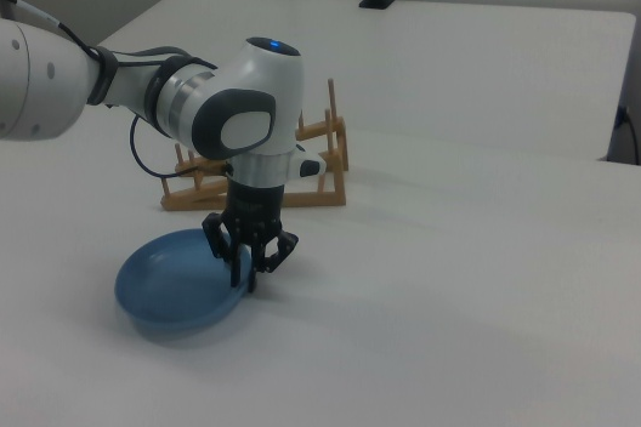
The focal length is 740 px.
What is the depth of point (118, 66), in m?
0.84
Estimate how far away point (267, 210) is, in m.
0.95
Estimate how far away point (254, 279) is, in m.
1.02
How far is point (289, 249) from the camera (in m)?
0.97
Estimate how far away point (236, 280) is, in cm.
104.0
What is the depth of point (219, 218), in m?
1.00
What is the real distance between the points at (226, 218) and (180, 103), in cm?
22.2
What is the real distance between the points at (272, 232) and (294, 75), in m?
0.22
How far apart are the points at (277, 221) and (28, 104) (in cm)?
42.1
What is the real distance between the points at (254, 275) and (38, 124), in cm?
44.6
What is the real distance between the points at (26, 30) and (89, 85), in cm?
7.9
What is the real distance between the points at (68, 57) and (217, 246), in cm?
41.8
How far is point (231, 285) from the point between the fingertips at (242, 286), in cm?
1.8
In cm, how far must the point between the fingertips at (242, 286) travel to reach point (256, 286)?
2.7
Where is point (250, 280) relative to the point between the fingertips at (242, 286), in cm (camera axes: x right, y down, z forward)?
1.3, -1.2, -2.2
